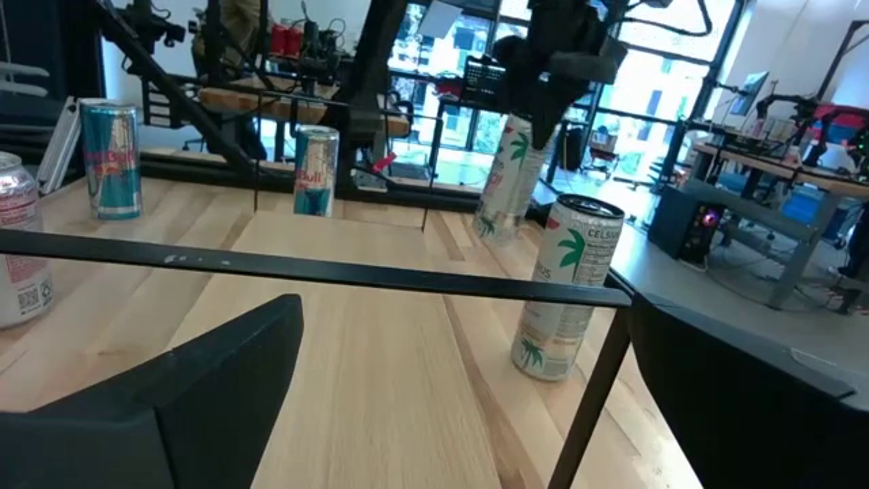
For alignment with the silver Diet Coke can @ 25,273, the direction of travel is left.
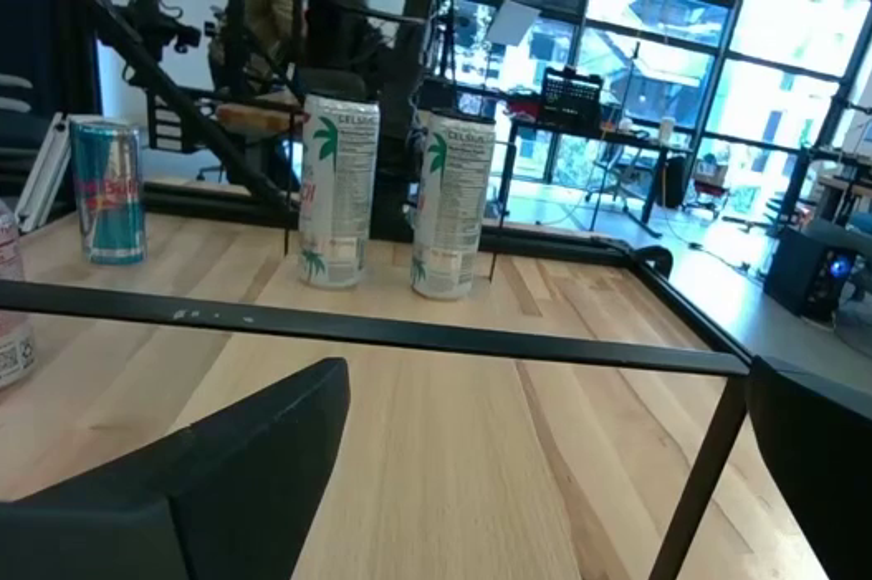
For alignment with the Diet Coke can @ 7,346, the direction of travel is left.
